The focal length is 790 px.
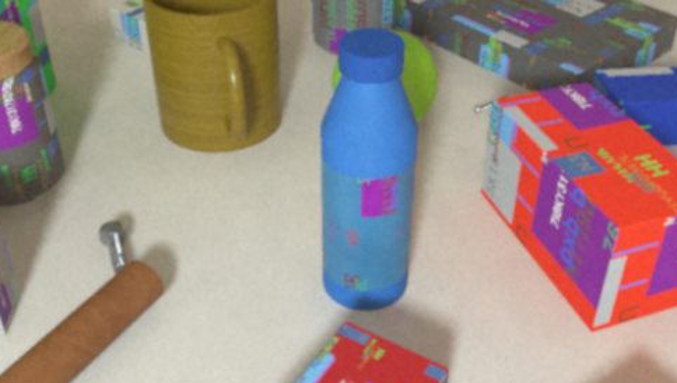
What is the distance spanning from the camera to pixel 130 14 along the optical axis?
0.64m

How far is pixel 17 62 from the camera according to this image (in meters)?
0.45

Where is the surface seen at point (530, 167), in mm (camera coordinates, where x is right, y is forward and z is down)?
(107, 432, -14)

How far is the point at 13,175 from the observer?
0.47m

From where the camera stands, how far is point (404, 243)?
0.41m

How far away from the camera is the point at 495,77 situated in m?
0.62

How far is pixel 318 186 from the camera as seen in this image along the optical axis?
1.668ft

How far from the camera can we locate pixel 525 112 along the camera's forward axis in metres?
0.45

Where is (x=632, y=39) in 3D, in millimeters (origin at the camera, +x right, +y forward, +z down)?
(233, 604, -119)

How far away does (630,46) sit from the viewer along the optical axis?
59.9 centimetres

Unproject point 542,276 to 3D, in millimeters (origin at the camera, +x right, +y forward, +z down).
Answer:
(115, 443, 47)

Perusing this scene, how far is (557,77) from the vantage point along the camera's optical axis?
22.74 inches
